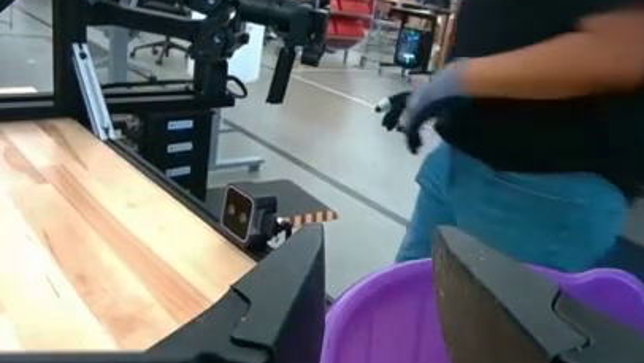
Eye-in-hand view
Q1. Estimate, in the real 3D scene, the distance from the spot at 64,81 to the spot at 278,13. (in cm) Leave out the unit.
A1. 34.0

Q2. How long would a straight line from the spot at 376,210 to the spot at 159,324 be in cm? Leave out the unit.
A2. 276.7

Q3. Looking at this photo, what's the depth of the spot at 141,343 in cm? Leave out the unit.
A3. 33.6

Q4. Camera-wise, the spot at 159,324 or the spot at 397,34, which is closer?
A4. spot at 159,324

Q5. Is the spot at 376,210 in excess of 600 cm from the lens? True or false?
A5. false

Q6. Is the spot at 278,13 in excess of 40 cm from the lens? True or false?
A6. true

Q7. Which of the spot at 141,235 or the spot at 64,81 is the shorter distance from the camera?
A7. spot at 141,235

